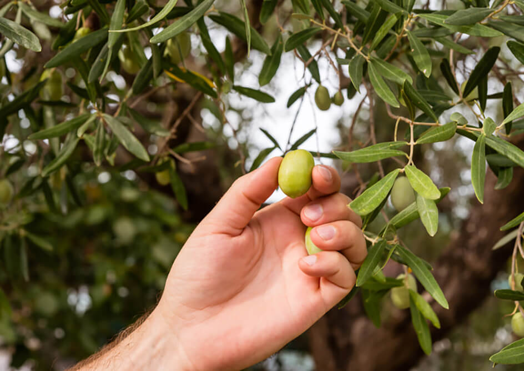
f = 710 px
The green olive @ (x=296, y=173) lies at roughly 38.4 centimeters from the camera.
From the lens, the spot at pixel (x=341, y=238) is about 39.0 centimeters away.
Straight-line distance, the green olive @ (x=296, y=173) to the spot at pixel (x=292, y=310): 9.7 centimeters.
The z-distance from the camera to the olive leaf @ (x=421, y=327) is 46.9 centimeters.
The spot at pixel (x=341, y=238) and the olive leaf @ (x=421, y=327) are 11.9 centimeters apart.
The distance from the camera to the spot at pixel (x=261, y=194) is 40.7 centimeters.
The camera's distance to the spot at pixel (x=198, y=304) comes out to 45.1 centimeters.
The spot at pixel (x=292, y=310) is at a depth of 43.3 centimeters.
